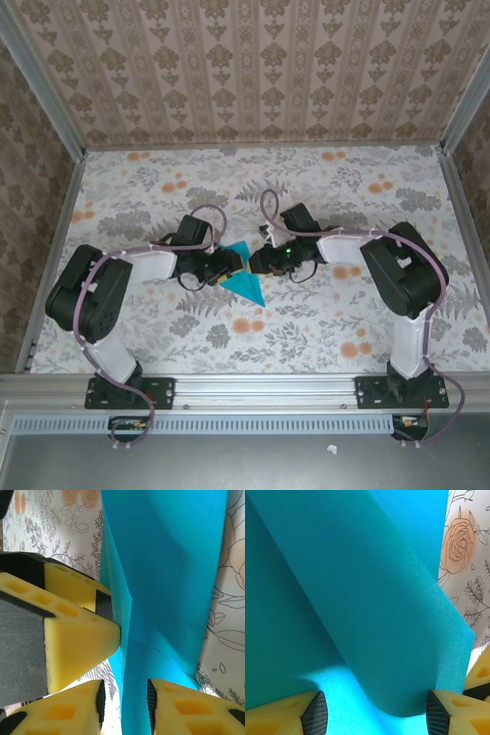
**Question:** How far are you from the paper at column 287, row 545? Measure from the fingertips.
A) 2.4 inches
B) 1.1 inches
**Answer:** A

